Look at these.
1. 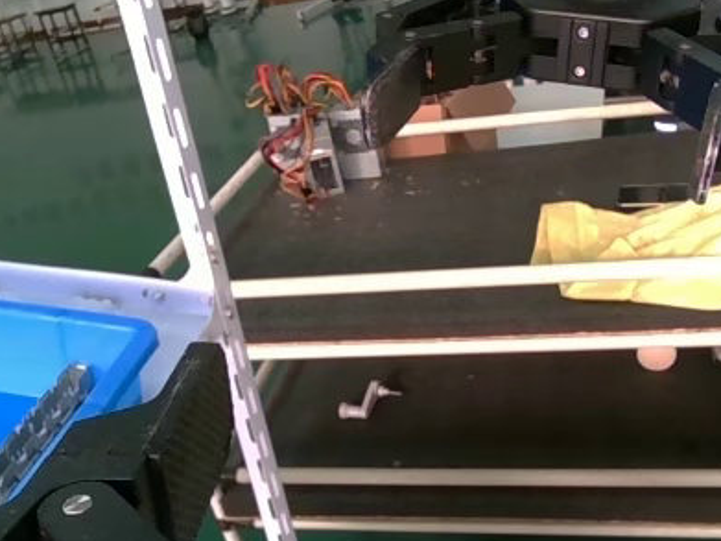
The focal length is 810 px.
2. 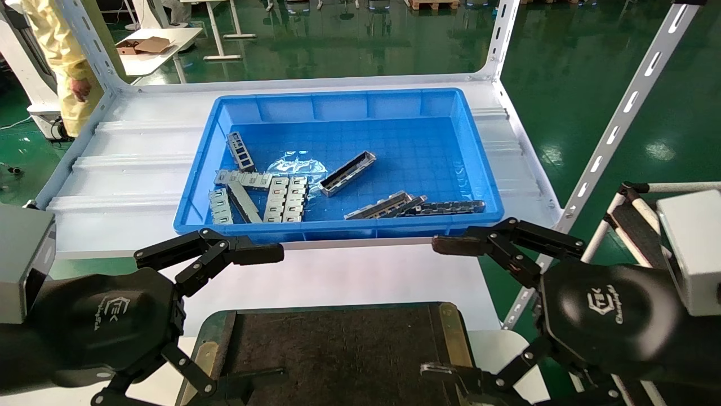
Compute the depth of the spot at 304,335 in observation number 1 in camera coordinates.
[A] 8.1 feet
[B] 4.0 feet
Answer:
B
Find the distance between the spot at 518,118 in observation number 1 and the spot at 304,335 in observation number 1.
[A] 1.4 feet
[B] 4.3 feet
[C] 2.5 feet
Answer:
C
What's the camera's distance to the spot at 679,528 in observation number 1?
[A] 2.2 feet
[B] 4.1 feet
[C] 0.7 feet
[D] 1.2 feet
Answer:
B
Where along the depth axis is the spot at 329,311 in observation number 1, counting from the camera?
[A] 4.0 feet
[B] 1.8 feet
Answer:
A
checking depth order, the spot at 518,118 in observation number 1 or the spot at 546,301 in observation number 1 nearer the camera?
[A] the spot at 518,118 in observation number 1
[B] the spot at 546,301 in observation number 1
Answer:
B
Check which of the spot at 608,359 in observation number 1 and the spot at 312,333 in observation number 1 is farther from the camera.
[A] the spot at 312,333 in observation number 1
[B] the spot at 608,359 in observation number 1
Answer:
B
